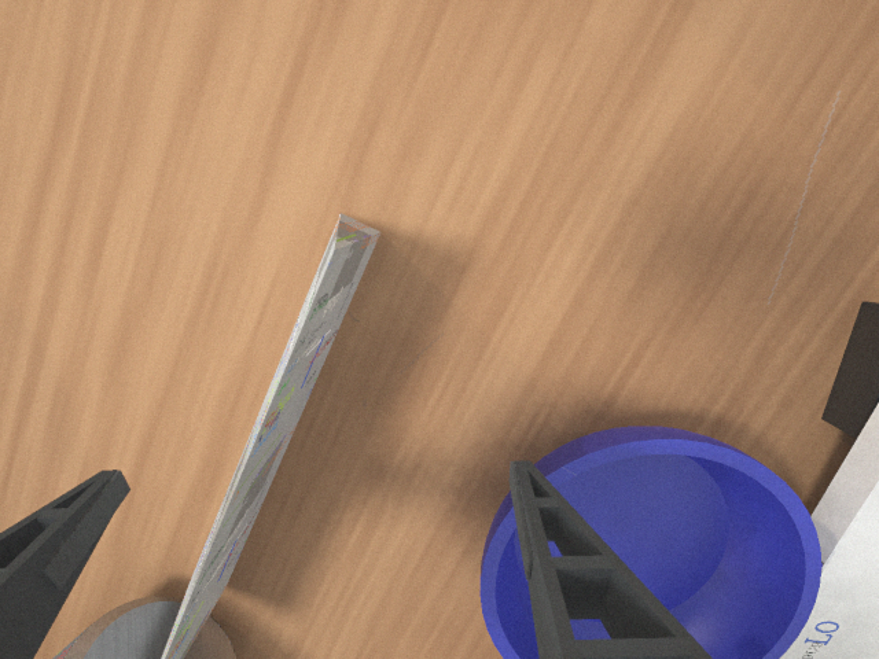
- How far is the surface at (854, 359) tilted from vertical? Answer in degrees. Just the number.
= 0
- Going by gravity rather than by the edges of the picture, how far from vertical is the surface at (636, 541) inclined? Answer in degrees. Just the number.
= 90
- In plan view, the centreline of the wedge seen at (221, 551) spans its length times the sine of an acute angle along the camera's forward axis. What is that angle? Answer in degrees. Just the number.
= 64
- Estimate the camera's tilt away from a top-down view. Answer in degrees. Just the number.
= 15
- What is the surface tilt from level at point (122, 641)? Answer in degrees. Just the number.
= 90
